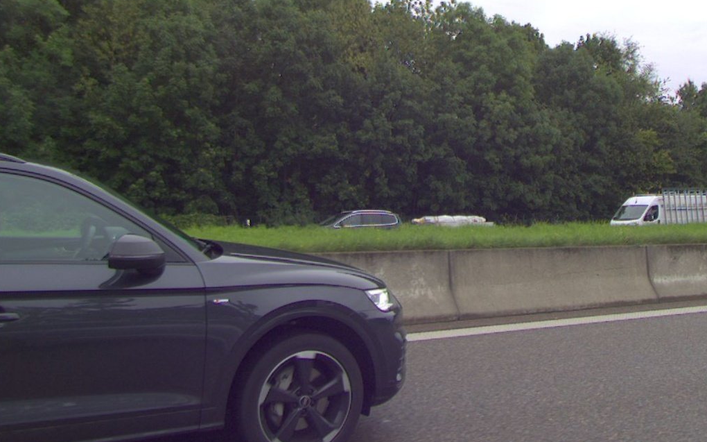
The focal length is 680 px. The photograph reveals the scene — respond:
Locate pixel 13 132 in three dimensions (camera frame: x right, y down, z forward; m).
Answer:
(-15.78, -3.98, 33.04)

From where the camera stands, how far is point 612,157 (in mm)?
49146

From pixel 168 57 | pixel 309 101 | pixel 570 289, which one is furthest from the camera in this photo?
pixel 309 101

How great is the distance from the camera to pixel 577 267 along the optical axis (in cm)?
930

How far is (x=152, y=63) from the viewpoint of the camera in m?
34.8

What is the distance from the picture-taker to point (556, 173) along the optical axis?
1874 inches

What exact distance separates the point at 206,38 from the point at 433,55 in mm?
21249

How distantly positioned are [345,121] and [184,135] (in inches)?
374

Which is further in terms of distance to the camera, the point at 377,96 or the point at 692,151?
the point at 692,151

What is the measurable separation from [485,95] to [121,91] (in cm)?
2177

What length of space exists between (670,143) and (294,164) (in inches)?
1163

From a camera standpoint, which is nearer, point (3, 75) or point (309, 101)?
point (3, 75)

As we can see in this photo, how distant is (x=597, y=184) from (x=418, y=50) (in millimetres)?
16032

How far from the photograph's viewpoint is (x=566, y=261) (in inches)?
363

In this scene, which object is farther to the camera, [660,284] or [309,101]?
[309,101]

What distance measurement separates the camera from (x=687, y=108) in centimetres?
5550

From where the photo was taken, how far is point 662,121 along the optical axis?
5458 cm

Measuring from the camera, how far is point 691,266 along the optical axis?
34.0 feet

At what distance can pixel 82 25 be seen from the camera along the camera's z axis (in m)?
35.1

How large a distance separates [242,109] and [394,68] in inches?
419

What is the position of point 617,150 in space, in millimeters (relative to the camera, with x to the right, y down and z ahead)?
(20431, -5203, 51104)

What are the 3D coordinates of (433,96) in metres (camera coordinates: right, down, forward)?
(5.16, -7.67, 43.26)

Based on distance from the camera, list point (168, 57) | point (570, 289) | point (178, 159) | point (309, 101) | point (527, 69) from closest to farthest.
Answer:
point (570, 289) < point (168, 57) < point (309, 101) < point (178, 159) < point (527, 69)
